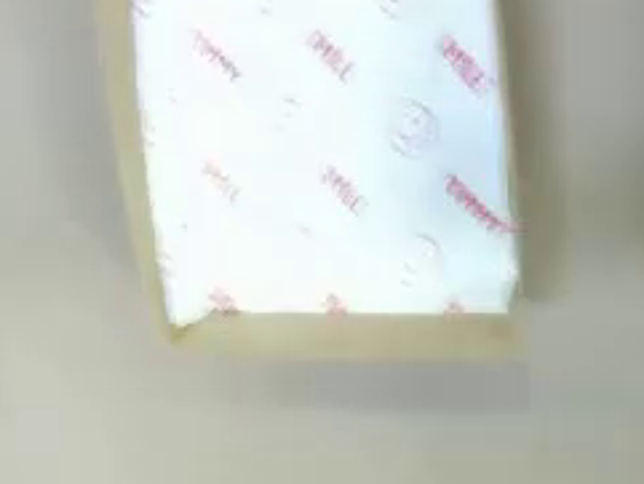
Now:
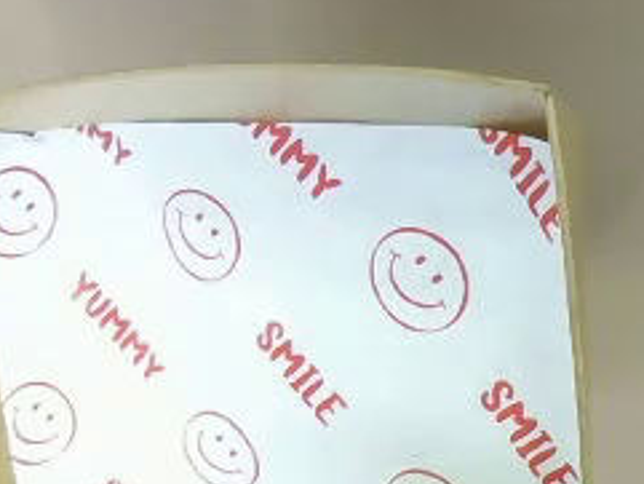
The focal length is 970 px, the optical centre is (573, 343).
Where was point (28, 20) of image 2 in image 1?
out of view
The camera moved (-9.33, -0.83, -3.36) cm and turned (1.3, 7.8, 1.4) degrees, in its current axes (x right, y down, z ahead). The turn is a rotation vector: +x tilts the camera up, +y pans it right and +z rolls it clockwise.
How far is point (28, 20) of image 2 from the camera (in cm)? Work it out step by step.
In image 1: out of view, so can't triangulate
Depth by eye ≈ 31.4 cm
